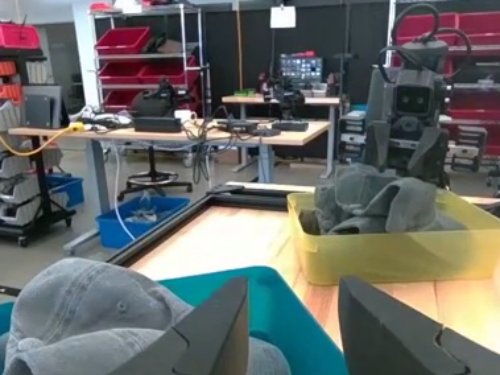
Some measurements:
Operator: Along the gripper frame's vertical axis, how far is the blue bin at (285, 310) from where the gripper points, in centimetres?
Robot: down by 15.0
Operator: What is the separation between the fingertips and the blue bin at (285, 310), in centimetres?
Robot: 28.3
